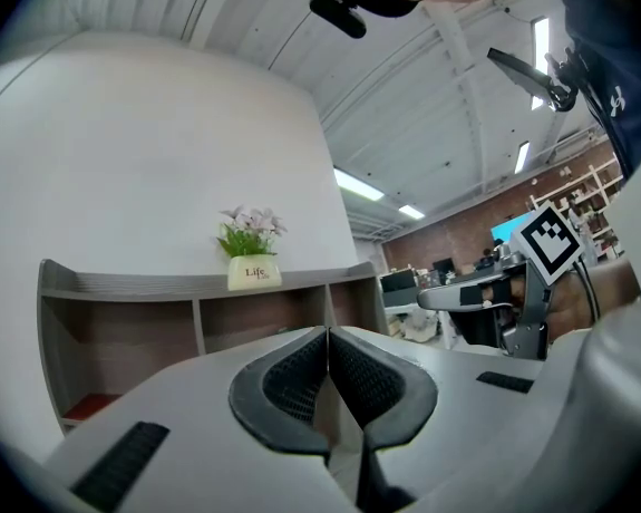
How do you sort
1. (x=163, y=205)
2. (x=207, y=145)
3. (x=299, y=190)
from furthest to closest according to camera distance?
(x=299, y=190), (x=207, y=145), (x=163, y=205)

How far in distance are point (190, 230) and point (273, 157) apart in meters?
0.542

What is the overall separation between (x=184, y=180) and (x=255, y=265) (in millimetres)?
386

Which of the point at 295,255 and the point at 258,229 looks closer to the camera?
the point at 258,229

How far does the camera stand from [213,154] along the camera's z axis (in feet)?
1.701

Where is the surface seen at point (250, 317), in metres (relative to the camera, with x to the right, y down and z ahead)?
(-0.188, 0.165, 0.425)

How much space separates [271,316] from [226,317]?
0.125 metres

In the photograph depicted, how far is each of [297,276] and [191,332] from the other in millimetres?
351

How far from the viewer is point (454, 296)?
15.1 centimetres

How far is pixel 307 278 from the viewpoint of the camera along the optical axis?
590 millimetres

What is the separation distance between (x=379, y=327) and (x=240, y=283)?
1.685 feet

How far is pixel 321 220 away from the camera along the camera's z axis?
0.773 m

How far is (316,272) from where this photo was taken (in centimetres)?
62.7

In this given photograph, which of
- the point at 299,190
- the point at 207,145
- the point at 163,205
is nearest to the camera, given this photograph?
the point at 163,205

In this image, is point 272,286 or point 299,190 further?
point 299,190

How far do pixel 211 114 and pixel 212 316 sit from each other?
89.4 cm

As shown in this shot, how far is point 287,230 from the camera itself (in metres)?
0.617

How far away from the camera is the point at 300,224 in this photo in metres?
0.675

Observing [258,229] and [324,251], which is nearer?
[258,229]

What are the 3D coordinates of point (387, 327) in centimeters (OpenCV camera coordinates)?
(24.4, 26.0, 57.7)

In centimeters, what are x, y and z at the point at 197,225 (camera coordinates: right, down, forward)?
(-34.7, -8.4, 41.1)

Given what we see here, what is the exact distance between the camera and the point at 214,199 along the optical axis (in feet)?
1.541

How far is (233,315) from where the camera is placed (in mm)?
398
